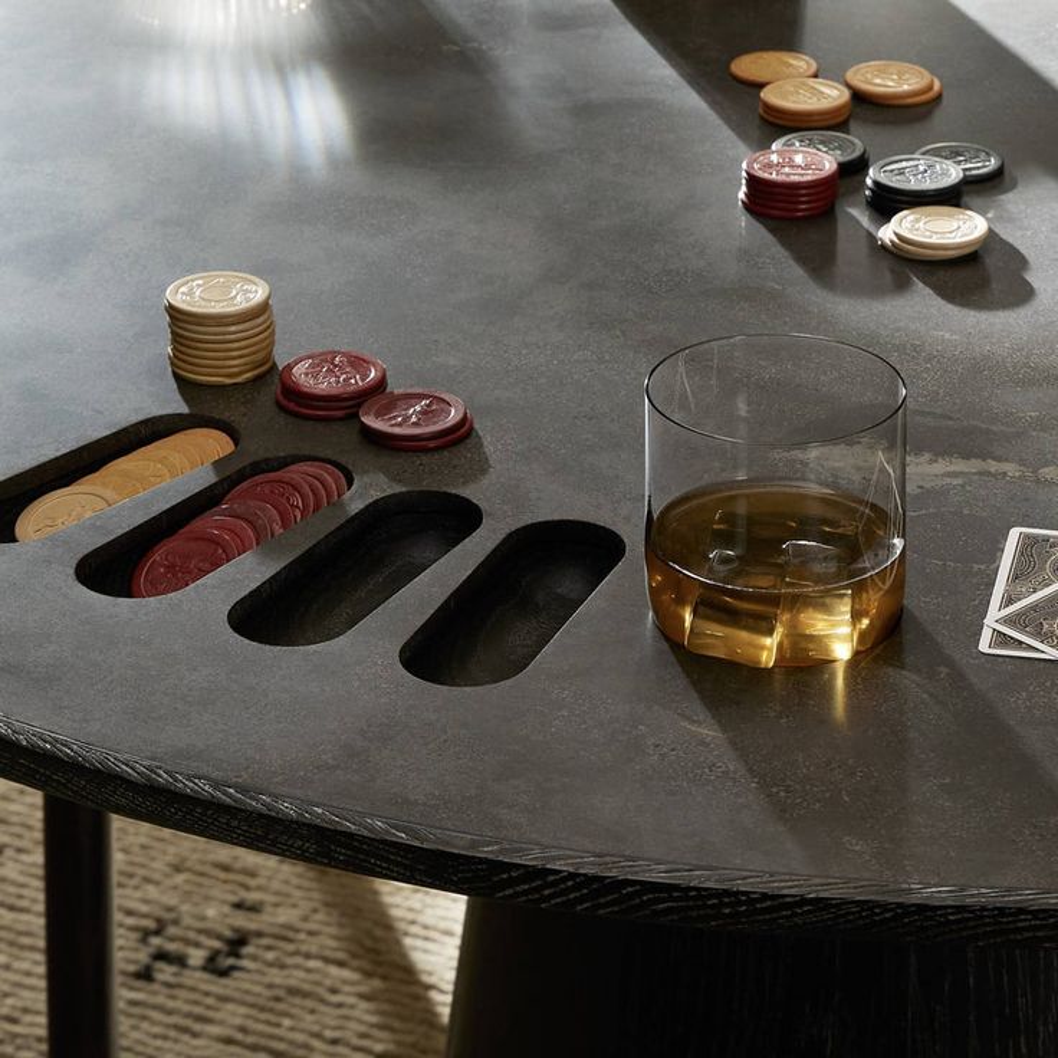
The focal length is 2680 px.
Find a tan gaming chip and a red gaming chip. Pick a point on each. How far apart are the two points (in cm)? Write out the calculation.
Tan gaming chip: pixel (62, 509), depth ≈ 95.8 cm
Red gaming chip: pixel (181, 561), depth ≈ 92.8 cm
Gap across the image ≈ 5.0 cm
Depth gap = 95.8 − 92.8 = 3.0 cm
Straight-line distance = √(gap across the image² + depth gap²) = √(5.0² + 3.0²) = 5.8 cm
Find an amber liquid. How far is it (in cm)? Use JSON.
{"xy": [774, 572], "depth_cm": 85.0}
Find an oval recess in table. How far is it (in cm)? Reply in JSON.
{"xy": [163, 525], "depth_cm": 95.3}
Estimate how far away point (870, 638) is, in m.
0.865
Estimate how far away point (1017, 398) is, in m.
1.008
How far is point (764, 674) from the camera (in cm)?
85.9
